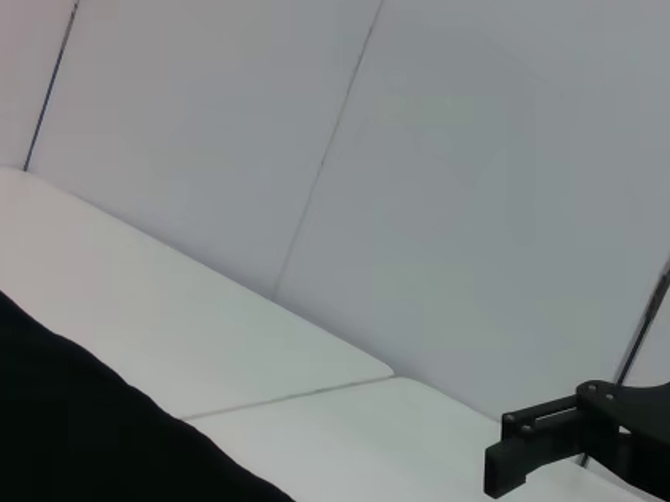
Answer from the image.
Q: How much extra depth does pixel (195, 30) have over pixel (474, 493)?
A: 37.7 cm.
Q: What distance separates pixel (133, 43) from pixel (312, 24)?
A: 23.8 cm.
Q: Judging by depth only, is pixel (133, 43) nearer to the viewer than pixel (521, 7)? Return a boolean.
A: False
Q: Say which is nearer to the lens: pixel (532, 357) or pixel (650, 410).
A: Pixel (650, 410).
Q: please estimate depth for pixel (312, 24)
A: 105.0 cm.
